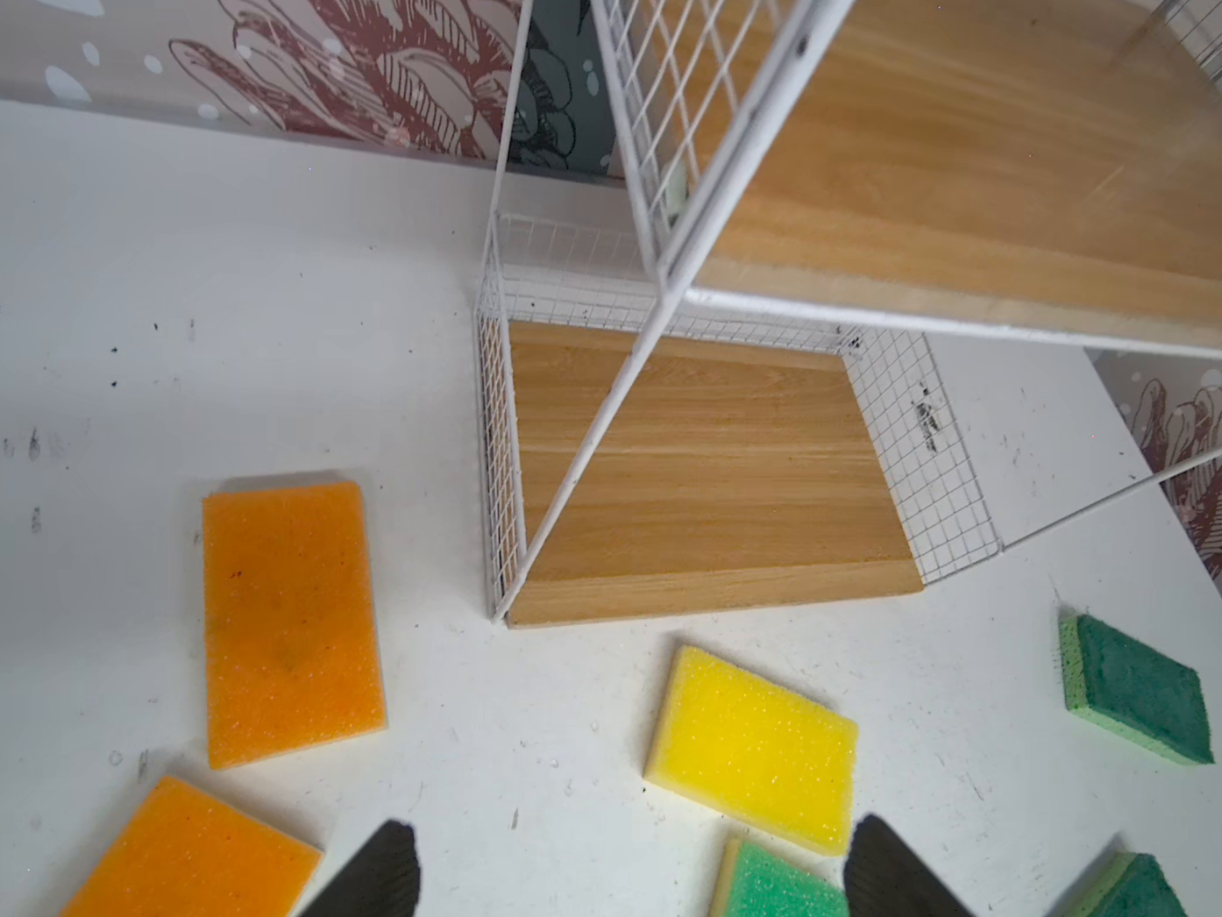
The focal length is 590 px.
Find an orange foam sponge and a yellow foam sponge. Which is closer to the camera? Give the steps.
Orange foam sponge: at (290, 600), depth ~ 27.3 cm
Yellow foam sponge: at (751, 750), depth ~ 32.0 cm
Comparison: 27.3 < 32.0
Closer to the camera: orange foam sponge
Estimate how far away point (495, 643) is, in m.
0.316
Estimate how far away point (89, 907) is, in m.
0.217
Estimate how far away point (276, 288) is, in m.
0.355
